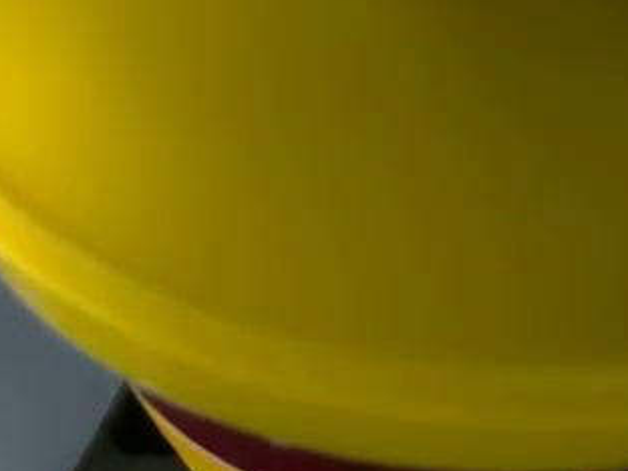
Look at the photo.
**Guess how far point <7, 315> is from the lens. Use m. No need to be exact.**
0.29 meters

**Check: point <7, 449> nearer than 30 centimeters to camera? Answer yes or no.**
yes

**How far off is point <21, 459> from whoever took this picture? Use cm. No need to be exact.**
26 centimeters

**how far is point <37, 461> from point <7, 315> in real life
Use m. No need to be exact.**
0.07 meters

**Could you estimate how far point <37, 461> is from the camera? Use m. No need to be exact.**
0.25 meters

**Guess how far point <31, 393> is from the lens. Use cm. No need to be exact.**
27 centimeters

